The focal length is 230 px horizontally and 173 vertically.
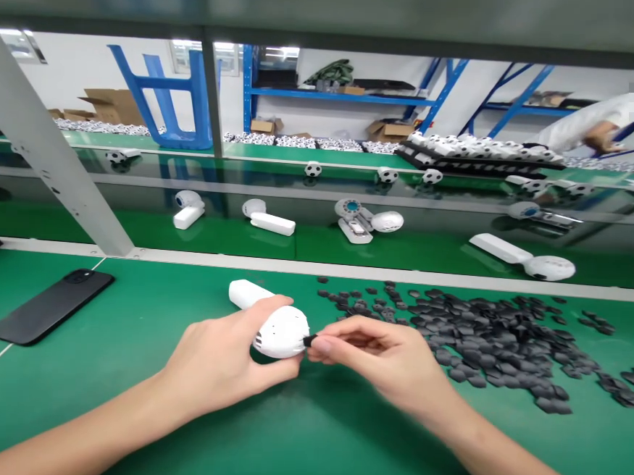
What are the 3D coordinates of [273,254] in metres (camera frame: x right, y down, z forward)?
(-0.102, 0.053, 0.505)

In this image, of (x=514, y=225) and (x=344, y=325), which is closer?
(x=344, y=325)

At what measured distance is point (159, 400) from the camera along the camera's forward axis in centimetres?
14.9

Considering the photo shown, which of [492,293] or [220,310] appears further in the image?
[492,293]

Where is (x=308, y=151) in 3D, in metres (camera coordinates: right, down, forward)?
(-0.100, -1.017, 2.125)

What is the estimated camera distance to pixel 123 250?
1.177ft

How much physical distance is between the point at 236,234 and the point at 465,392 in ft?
1.712

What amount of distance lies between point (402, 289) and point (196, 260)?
376 mm

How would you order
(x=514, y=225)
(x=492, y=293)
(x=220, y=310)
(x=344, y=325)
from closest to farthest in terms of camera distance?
(x=344, y=325) → (x=220, y=310) → (x=492, y=293) → (x=514, y=225)

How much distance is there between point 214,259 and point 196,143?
3.106ft

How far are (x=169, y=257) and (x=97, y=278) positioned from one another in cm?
11.8

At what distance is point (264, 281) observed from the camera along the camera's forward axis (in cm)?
37.5

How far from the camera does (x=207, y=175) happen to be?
1.115 metres

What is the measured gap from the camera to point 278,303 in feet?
0.733

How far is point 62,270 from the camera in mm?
293

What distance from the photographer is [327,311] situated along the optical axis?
14.22 inches

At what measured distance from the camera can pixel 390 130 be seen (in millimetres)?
2586

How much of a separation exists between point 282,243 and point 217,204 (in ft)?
3.029

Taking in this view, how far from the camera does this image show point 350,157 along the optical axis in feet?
7.107

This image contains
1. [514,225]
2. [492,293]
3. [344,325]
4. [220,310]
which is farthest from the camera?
[514,225]

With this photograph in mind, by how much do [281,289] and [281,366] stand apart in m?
0.185

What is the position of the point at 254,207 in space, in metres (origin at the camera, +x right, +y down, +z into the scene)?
(-0.154, -0.097, 0.535)
